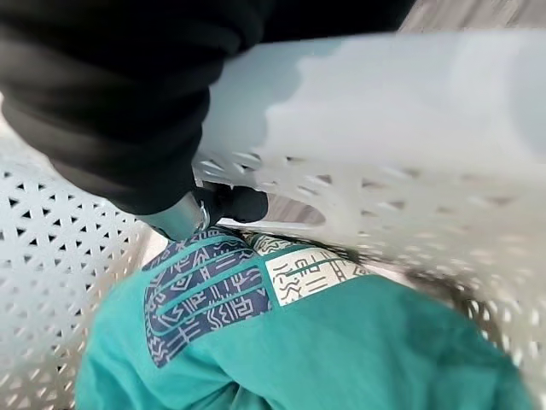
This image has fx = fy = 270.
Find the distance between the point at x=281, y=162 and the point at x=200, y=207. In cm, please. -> Roughly 4.6 centimetres in a straight line.
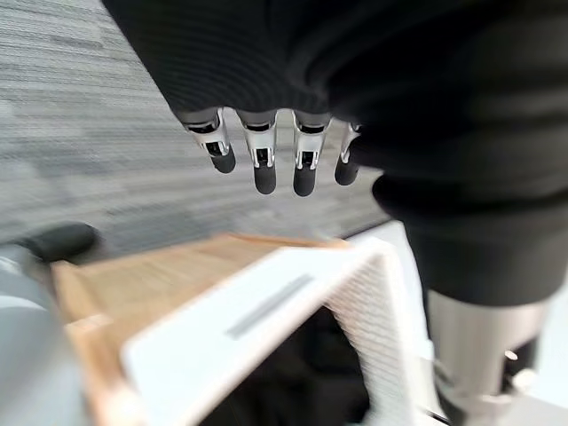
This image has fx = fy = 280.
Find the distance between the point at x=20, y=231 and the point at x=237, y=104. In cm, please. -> Roughly 56.5 centimetres in a straight line.
